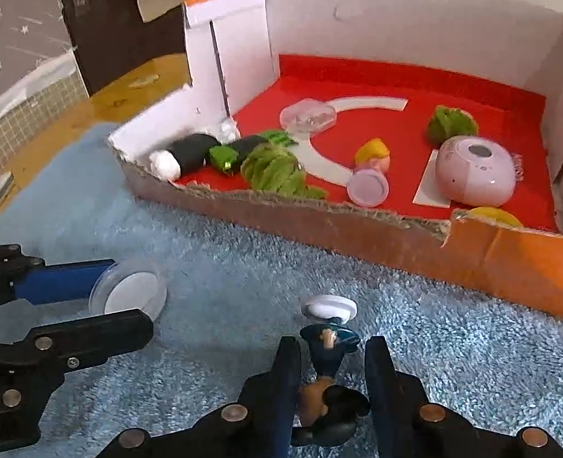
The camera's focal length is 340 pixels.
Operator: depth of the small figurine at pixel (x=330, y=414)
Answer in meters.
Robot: Around 0.093 meters.
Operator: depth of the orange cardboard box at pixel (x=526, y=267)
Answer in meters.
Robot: Around 0.098 meters.
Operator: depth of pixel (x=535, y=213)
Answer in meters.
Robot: Around 0.152 meters.
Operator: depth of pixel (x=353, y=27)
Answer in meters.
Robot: Around 0.244 meters.
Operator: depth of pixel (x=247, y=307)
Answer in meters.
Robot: Around 0.144 meters.
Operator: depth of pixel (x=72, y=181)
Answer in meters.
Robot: Around 0.271 meters.
